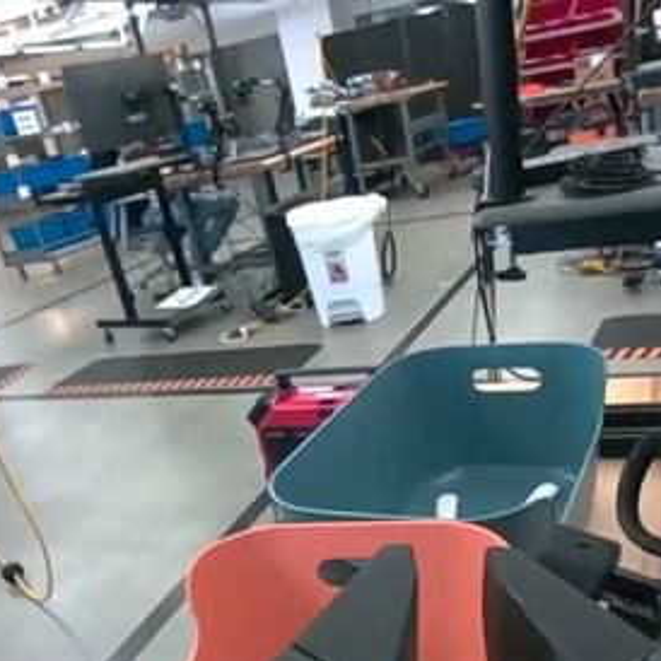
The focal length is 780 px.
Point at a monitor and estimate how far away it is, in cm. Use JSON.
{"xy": [117, 88], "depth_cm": 400.8}
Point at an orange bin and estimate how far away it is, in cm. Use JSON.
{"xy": [261, 592], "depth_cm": 45.7}
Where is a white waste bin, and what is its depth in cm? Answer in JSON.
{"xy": [331, 225], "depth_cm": 380.5}
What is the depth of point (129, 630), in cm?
207.6
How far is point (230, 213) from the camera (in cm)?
497.7
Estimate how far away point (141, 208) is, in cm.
480.3
